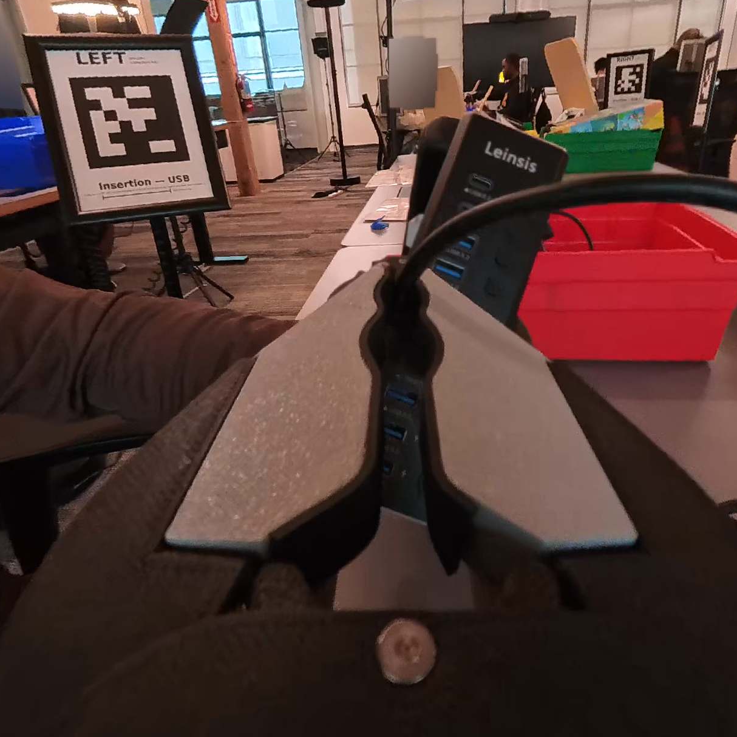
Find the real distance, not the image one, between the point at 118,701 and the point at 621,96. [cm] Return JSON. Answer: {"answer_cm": 333.3}
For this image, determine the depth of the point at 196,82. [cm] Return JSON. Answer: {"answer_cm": 81.7}
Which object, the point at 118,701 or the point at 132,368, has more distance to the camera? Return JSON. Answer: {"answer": "point at 132,368"}
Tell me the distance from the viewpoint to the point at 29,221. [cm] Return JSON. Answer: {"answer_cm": 161.3}
